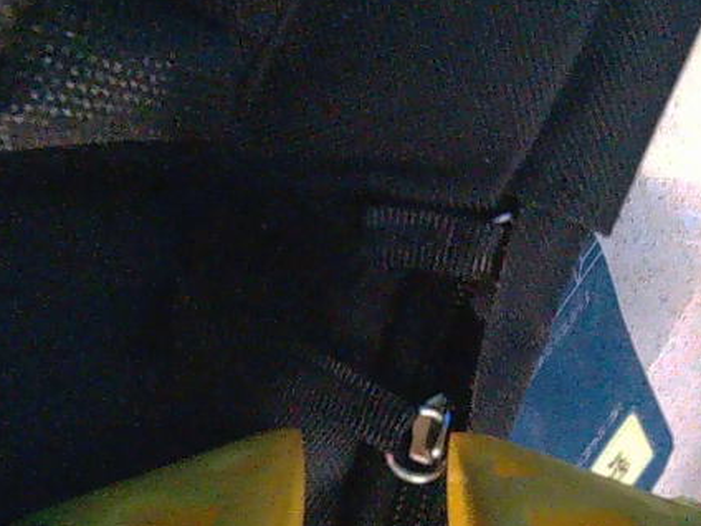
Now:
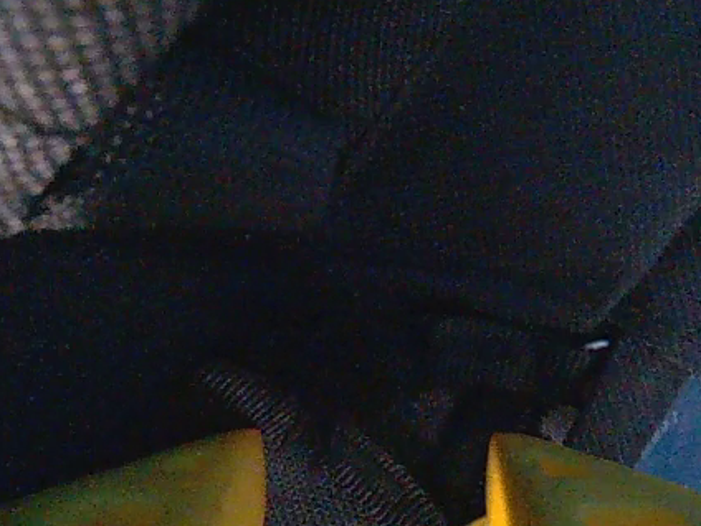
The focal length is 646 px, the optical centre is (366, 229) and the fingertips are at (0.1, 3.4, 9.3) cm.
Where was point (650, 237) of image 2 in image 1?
[530, 110]
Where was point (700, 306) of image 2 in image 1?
[583, 166]
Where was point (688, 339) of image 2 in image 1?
[579, 199]
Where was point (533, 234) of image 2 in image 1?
[428, 122]
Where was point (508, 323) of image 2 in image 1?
[425, 207]
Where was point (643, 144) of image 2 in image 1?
[510, 27]
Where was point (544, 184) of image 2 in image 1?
[430, 76]
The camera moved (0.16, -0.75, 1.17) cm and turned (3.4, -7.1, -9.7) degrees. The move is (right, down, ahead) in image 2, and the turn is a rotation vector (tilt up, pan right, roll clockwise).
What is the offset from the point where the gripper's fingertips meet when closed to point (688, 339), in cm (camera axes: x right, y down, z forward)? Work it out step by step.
In image 1: (579, 199)
Lens distortion: small
Without the rotation = (579, 199) rotated by (-3.4, 7.1, 9.7) degrees = (671, 282)
Shift in y = 282 − 339 = -57 px
Pixels from centre = 282 − 229 = 53 px
Depth = (focal length × move down − pixels from centre × move ahead) / shift = (646 × (-0.75) − 53 × 1.17) / (-57) = (-484.5 − 62.01) / (-57) = -546.51 / (-57) = 9.6 cm
Right of the camera = (x − centre x) × depth / focal length = (688 − 366) × 9.6 / 646 = 4.8 cm
Down from the camera = (y − centre y) × depth / focal length = (339 − 229) × 9.6 / 646 = 1.6 cm
Offset = (right, down, depth) − fingertips = (4.8, 1.6, 9.6) − (0.1, 3.4, 9.3) = (4.7, -1.8, 0.3) cm
If I closed now, would that point be between the fingertips? maybe
